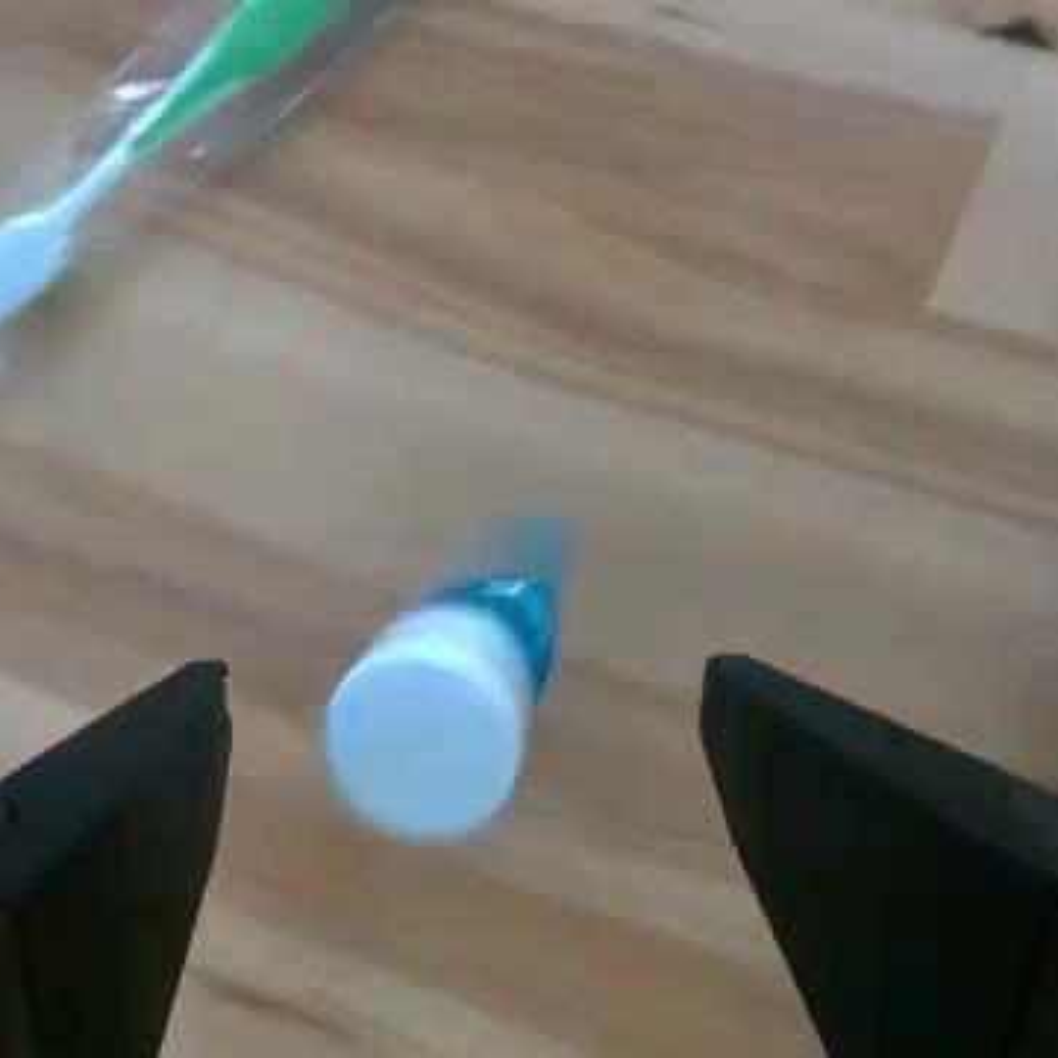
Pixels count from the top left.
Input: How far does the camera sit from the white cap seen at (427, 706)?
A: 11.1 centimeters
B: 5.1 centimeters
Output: A
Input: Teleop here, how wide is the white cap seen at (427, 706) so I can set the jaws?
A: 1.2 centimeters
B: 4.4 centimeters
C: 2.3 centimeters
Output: C
